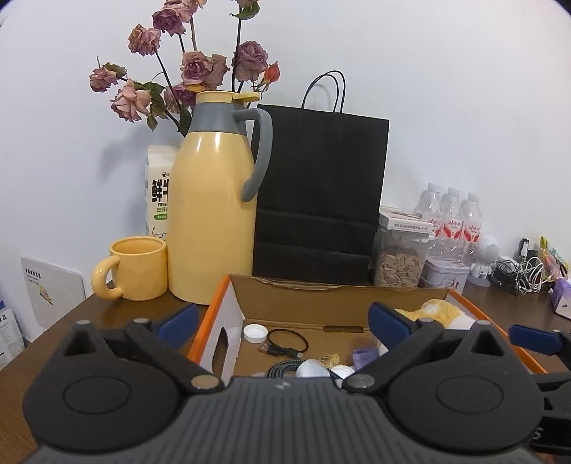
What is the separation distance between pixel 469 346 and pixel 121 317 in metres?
0.384

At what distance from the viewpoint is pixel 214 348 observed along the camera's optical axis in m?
0.217

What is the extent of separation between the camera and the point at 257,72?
37.7 centimetres

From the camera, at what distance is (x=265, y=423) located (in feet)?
0.149

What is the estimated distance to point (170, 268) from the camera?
1.256ft

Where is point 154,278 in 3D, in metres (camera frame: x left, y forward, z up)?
(0.195, 0.366, -0.060)

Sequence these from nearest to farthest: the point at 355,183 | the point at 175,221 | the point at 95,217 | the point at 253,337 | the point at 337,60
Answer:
the point at 253,337 → the point at 175,221 → the point at 355,183 → the point at 337,60 → the point at 95,217

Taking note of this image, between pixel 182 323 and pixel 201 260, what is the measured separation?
0.825 ft

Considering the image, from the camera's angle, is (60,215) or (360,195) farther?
(60,215)

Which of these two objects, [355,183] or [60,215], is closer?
[355,183]

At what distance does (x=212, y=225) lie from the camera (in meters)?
0.352

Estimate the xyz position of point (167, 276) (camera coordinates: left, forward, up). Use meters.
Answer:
(0.187, 0.397, -0.062)

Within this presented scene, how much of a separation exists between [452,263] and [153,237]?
617 mm

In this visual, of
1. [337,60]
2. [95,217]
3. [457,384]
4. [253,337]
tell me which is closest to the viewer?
[457,384]

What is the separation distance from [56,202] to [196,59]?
69.5 cm

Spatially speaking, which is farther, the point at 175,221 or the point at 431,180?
the point at 431,180

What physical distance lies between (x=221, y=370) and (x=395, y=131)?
587mm

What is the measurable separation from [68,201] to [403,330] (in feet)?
2.967

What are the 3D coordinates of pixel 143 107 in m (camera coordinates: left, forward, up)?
(0.238, 0.368, 0.221)

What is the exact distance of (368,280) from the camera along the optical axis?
1.739ft

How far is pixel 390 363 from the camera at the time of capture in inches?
2.64

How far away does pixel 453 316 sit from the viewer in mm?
222

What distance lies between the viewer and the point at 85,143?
22.81 inches
